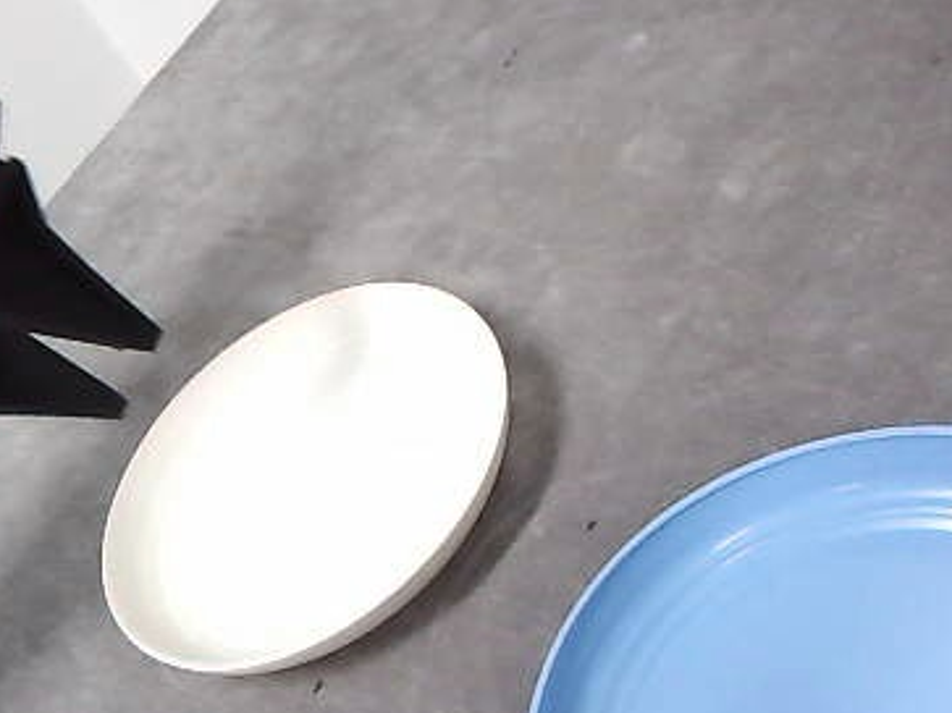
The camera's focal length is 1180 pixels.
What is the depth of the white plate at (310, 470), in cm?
48.5
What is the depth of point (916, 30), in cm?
48.6
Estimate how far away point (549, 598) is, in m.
0.421
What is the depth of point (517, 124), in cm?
59.3
